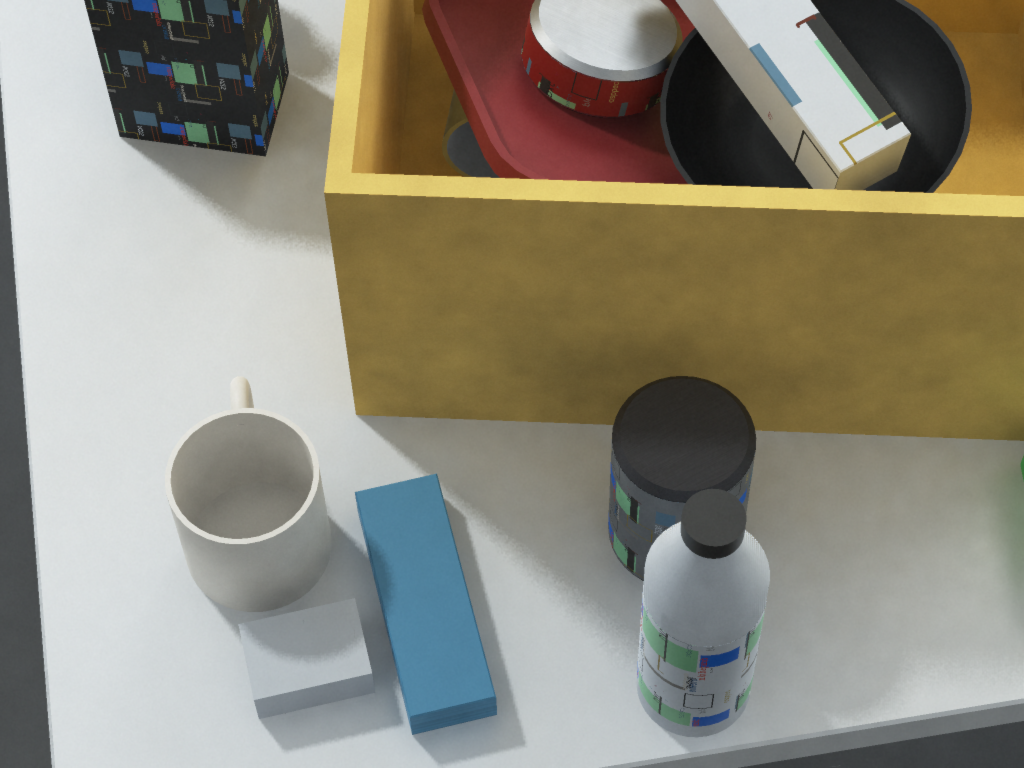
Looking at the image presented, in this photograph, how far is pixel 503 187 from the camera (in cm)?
118.6

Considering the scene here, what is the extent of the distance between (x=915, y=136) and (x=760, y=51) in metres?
0.106

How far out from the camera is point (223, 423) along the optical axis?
1.289 meters

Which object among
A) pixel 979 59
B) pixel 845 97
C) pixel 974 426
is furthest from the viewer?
pixel 979 59

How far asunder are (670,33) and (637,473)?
0.838 feet

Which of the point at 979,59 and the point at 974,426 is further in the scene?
the point at 979,59

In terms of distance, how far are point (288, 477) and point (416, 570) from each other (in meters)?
0.095

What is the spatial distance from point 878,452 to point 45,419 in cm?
47.1

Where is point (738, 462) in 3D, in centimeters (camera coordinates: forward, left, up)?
(123.2, -11.5, -4.0)

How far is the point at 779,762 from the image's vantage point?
223.1 centimetres

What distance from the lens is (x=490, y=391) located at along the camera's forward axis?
1.345 m

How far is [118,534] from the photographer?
1340 millimetres

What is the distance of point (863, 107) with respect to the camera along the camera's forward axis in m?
1.246

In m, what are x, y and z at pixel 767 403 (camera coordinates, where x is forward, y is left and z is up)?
(1.340, -0.141, -0.011)

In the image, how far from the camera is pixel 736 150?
131.6 cm

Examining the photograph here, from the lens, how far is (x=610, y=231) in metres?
1.202
